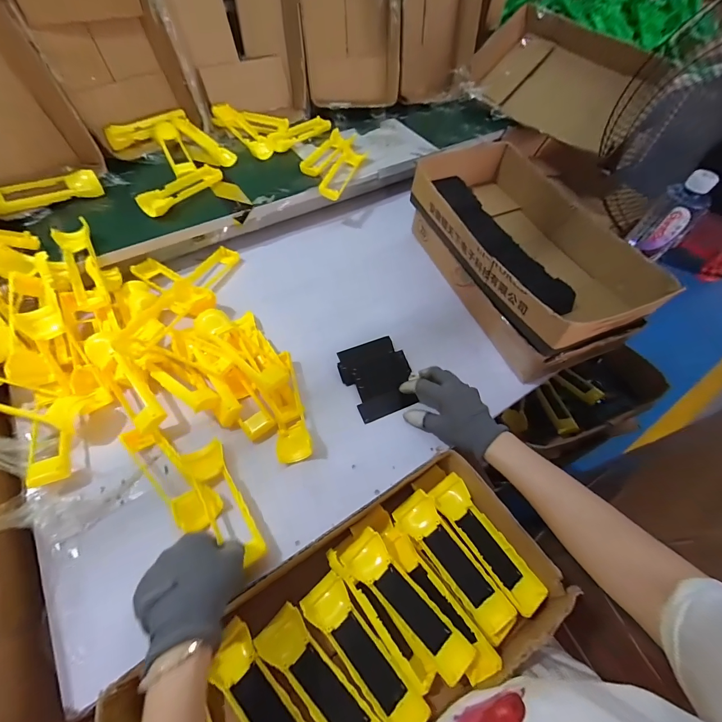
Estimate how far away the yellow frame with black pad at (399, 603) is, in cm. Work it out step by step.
Endpoints: (348, 544), (460, 679)
Physical span ≈ 19.4 cm
Apparent span = √((460 − 348)² + (679 − 544)²) = 175 px
Focal length ≈ 340 px
Depth = focal length × physical span / apparent span = 340 × 19.4 / 175 = 37.7 cm
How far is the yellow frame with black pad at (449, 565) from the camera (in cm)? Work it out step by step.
Endpoints: (404, 501), (509, 630)
Physical span ≈ 19.7 cm
Apparent span = √((509 − 404)² + (630 − 501)²) = 166 px
Depth = focal length × physical span / apparent span = 340 × 19.7 / 166 = 40.3 cm
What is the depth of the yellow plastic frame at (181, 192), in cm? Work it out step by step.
Endpoints: (141, 209), (222, 173)
Physical span ≈ 16.6 cm
Apparent span = √((222 − 141)² + (209 − 173)²) = 89 px
Depth = focal length × physical span / apparent span = 340 × 16.6 / 89 = 63.4 cm
